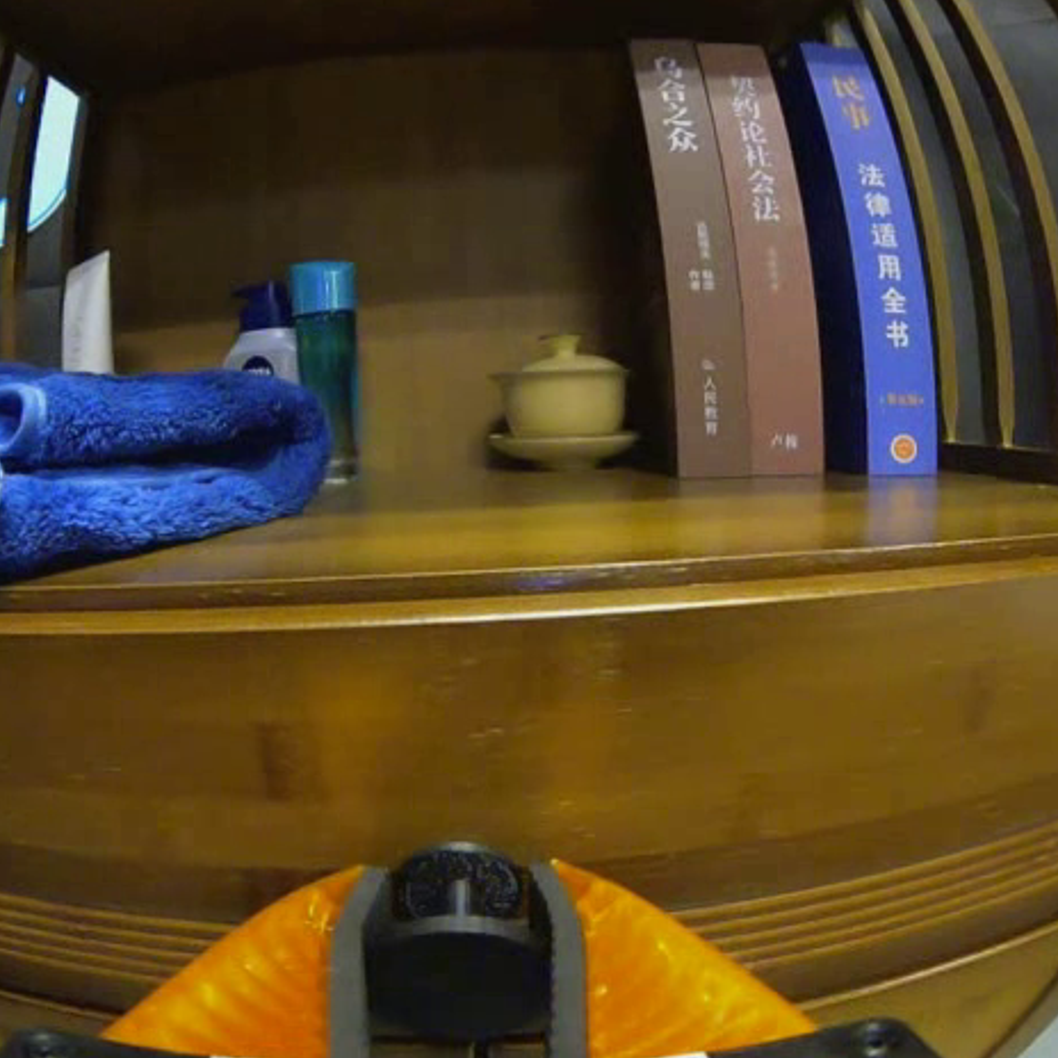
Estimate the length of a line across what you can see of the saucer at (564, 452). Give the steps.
Physical size ≈ 7.0 cm
Edge pixels: (495, 450), (623, 450)
Size in pixels = 623 - 495 = 128 px
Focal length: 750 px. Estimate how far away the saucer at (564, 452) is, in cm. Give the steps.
Distance from the camera = focal length × physical size / size in pixels = 750 × 7.0 / 128 = 41.0 cm
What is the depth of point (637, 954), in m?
0.096
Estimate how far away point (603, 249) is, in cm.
45.2
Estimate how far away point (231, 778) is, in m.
0.139
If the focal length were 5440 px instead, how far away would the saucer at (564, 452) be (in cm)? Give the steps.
Distance from the camera = focal length × physical size / size in pixels = 5440 × 7.0 / 128 = 297.5 cm
